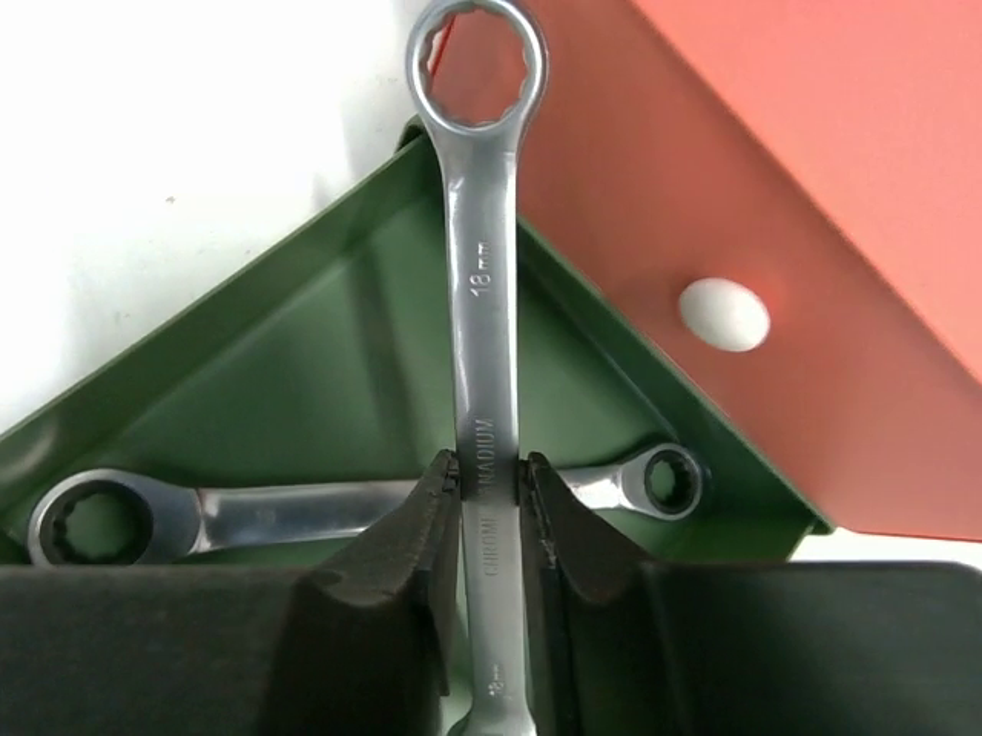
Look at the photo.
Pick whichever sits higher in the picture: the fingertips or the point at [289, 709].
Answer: the fingertips
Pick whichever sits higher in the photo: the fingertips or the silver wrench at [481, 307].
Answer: the silver wrench at [481, 307]
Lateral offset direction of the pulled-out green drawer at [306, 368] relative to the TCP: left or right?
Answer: left
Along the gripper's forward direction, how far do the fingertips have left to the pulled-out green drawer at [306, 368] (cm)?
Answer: 6.1 cm
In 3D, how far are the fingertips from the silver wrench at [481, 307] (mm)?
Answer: 45 mm
